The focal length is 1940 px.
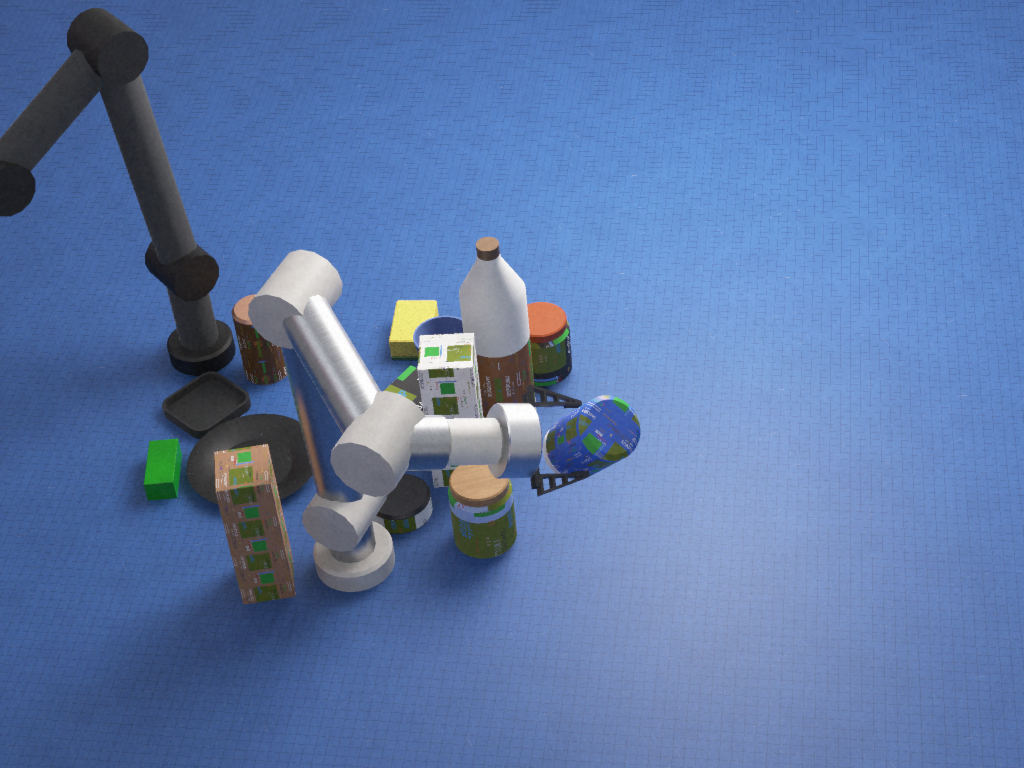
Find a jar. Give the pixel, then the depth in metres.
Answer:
(481, 512), 2.443 metres

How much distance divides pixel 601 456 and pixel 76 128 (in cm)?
154.8

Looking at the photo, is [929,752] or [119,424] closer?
[929,752]

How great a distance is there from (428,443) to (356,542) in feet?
1.20

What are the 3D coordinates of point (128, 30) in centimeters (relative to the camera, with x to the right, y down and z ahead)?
(-48.1, -44.4, 243.5)

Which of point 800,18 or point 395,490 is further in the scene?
point 800,18

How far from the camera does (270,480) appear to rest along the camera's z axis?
2.35 meters

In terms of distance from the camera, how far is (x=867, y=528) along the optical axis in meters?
2.50

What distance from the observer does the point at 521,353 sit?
257.6 centimetres

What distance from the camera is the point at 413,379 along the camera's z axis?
2663 mm

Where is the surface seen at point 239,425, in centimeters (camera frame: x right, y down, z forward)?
(-38.1, 5.8, 271.1)

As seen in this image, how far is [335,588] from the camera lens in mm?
2480

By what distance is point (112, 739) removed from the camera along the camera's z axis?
2.33m

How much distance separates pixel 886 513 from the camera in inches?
99.01

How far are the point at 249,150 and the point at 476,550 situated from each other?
40.56 inches

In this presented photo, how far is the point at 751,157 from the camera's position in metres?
3.11

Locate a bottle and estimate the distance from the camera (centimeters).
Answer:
(497,326), 252.7 centimeters

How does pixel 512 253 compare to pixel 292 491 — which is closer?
pixel 292 491

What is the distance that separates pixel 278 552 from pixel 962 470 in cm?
90.3
